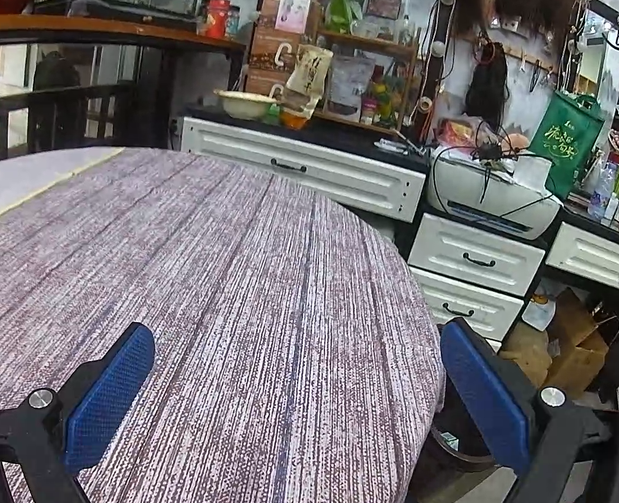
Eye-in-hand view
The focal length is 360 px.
### From the camera, how far is the striped purple cloth at column 238, row 355? A rough figure will do.
Looks like 0.27 meters.

### Estimate the camera's range to the counter at column 192, row 273. A rough figure will do.
It's about 0.35 meters away.

### How far from point column 462, row 281 is the striped purple cloth at column 238, row 355? A rough figure will do.
Around 0.96 meters.

### point column 12, row 245 vs point column 29, row 66, which is further away
point column 29, row 66

### Q: distance between point column 29, row 66 and the counter at column 192, row 273? A rough figure will do.
About 1.53 meters, straight-line.

### does the camera sit more than 2 meters from point column 389, row 222
Reply YES or NO.
NO

### Estimate depth: point column 486, row 75. A rough figure will do.
1.08 meters.

### How far away from the viewer does point column 462, row 281 sit? A rough figure will do.
It's roughly 1.06 meters from the lens.

